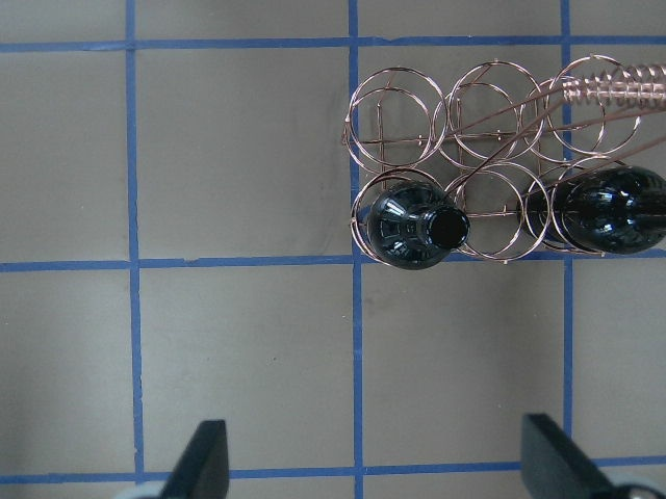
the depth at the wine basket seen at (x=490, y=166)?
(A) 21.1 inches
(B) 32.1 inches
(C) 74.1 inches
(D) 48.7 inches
A
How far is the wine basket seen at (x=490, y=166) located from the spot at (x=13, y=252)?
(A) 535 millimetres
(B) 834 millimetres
A
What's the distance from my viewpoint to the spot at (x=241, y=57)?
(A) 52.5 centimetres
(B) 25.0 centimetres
A
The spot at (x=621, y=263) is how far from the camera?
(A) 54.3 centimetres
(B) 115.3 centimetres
A
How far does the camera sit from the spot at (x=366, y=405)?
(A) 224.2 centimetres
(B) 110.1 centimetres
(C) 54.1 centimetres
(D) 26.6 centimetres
C
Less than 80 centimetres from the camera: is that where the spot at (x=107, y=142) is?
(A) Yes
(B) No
A
